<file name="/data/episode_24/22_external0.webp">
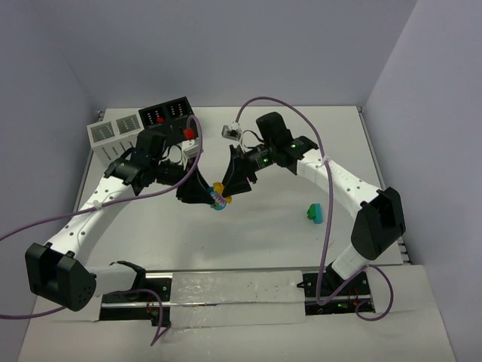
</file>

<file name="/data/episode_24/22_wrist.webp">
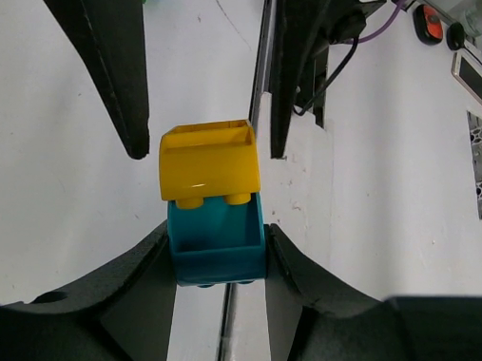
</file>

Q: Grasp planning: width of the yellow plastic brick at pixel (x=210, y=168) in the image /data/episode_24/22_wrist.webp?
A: 0.031 metres
